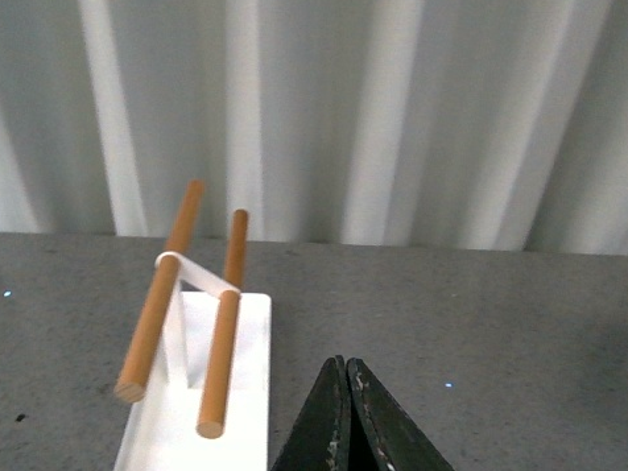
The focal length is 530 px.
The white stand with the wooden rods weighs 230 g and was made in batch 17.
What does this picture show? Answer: A white stand with two slanted wooden rods sits on a dark grey surface in front of a pale curtain, with a black gripper at the bottom edge.
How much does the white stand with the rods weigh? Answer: The white stand with the rods weighs 230 g.
Distance of the rack near column 198, row 459 from the lens? I need it in cm. Round it. Number only. Answer: 37
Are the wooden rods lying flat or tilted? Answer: The wooden rods are tilted, sloping up toward the back.
In this picture, how far from the camera is the desktop near column 553, row 380? I need it in cm. Round it. Number only. Answer: 48
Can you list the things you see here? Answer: White stand, two wooden rods, grey surface, curtain, black gripper
